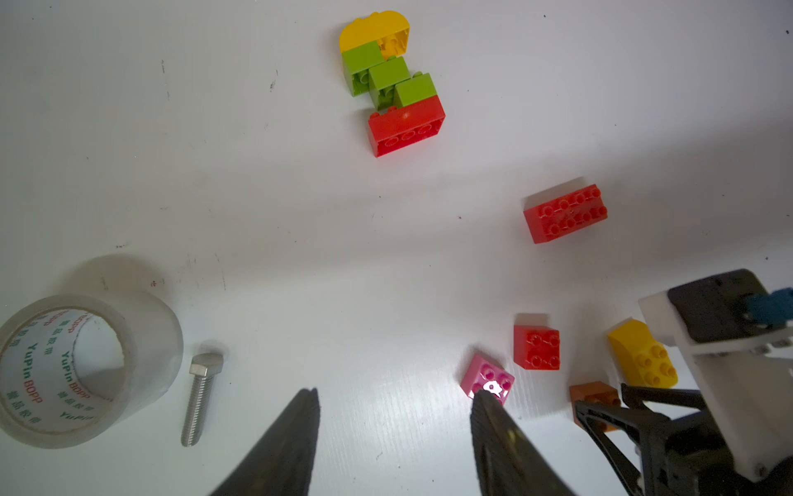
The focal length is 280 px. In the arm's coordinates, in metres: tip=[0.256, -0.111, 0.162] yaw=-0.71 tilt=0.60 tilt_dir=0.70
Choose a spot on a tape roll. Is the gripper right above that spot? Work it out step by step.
Tape roll: pixel (75, 395)
Going straight down, the gripper lands at: (377, 330)
Error right in the picture ≈ -0.239 m
Error up in the picture ≈ -0.042 m
Picture right, in the arm's axes = (cos(yaw), sin(yaw)) = (cos(-0.71), sin(-0.71)) = (0.758, -0.652)
Picture up, in the arm's axes = (-sin(yaw), cos(yaw)) = (0.652, 0.758)
Move = error right × picture right + error up × picture up = -0.239 × (0.758, -0.652) + (-0.042) × (0.652, 0.758) = (-0.209, 0.124) m
Goal = tip + move = (0.256, -0.111) + (-0.209, 0.124) = (0.047, 0.013) m
Distance to move = √((-0.209)² + 0.124²) = 0.243 m
Lined up (within 0.02 m)? 0.243 ≥ 0.02, so no
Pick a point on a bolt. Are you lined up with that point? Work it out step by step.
Bolt: pixel (207, 362)
Going straight down, the gripper lands at: (377, 330)
Error right in the picture ≈ -0.135 m
Error up in the picture ≈ -0.019 m
Picture right, in the arm's axes = (cos(yaw), sin(yaw)) = (cos(-0.71), sin(-0.71)) = (0.758, -0.652)
Picture up, in the arm's axes = (-sin(yaw), cos(yaw)) = (0.652, 0.758)
Move = error right × picture right + error up × picture up = -0.135 × (0.758, -0.652) + (-0.019) × (0.652, 0.758) = (-0.115, 0.074) m
Goal = tip + move = (0.256, -0.111) + (-0.115, 0.074) = (0.141, -0.037) m
Distance to move = √((-0.115)² + 0.074²) = 0.137 m
Lined up (within 0.02 m)? 0.137 ≥ 0.02, so no
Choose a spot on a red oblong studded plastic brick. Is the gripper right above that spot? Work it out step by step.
Red oblong studded plastic brick: pixel (571, 212)
Going straight down, the gripper lands at: (377, 330)
Error right in the picture ≈ 0.175 m
Error up in the picture ≈ 0.098 m
Picture right, in the arm's axes = (cos(yaw), sin(yaw)) = (cos(-0.71), sin(-0.71)) = (0.758, -0.652)
Picture up, in the arm's axes = (-sin(yaw), cos(yaw)) = (0.652, 0.758)
Move = error right × picture right + error up × picture up = 0.175 × (0.758, -0.652) + 0.098 × (0.652, 0.758) = (0.197, -0.040) m
Goal = tip + move = (0.256, -0.111) + (0.197, -0.040) = (0.453, -0.151) m
Distance to move = √(0.197² + (-0.040)²) = 0.201 m
Lined up (within 0.02 m)? 0.201 ≥ 0.02, so no
